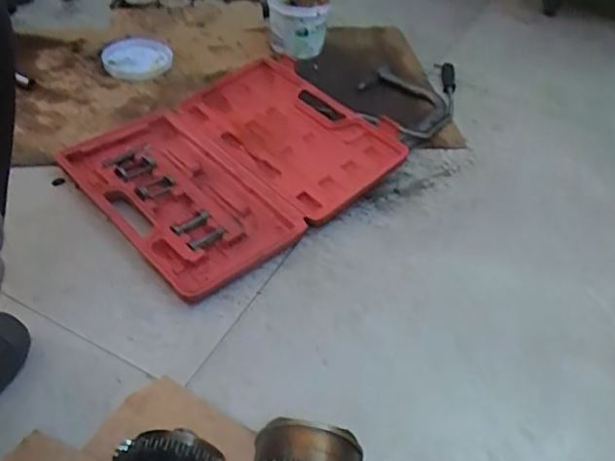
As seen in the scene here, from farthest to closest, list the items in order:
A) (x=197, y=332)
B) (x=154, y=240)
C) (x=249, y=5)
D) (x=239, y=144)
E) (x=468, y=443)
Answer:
1. (x=249, y=5)
2. (x=239, y=144)
3. (x=154, y=240)
4. (x=197, y=332)
5. (x=468, y=443)

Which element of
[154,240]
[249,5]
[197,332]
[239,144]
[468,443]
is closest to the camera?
[468,443]

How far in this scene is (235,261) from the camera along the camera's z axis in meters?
0.738

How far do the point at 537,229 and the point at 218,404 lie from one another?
50.4 cm

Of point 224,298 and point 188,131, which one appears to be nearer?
point 224,298

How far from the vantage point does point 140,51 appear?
101.9cm

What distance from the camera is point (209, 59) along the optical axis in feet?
3.367

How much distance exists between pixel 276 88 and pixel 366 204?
26.2cm

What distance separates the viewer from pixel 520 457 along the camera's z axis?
23.59 inches

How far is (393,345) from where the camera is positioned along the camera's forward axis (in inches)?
26.34

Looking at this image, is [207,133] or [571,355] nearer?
[571,355]

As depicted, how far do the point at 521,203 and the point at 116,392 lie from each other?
637 mm

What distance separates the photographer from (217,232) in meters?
0.747

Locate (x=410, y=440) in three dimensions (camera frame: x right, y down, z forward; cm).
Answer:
(10.5, 21.4, 59.8)

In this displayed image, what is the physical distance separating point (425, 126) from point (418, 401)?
494 millimetres

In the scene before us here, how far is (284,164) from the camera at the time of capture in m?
0.867

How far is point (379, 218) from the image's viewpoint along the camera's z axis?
2.705ft

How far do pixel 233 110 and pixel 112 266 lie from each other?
0.345 m

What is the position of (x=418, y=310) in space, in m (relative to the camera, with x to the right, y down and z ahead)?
(0.136, 0.098, 0.718)

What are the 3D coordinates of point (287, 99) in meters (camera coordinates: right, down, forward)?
(-0.032, -0.207, 0.930)

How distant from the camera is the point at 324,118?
89.9 cm

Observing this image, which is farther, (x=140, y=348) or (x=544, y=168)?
(x=544, y=168)

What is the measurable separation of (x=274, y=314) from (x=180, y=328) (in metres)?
0.109
